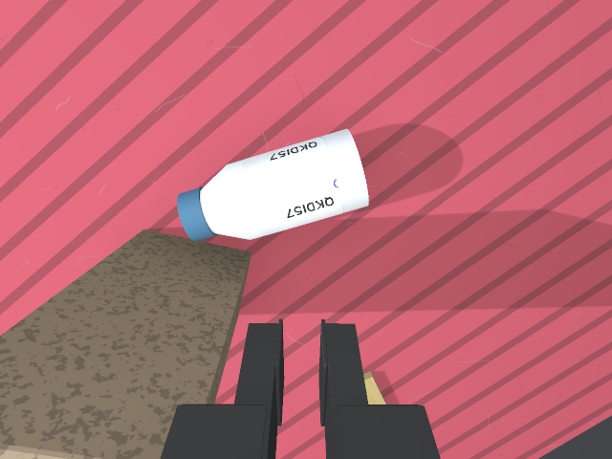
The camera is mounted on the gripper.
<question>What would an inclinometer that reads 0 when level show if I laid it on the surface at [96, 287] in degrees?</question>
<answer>about 90 deg</answer>
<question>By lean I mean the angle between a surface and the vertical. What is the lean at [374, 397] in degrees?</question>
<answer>about 89 deg</answer>
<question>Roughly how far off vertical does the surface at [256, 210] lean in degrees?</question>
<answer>about 82 deg</answer>
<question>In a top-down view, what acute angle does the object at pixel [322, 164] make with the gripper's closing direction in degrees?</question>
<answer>about 17 deg</answer>
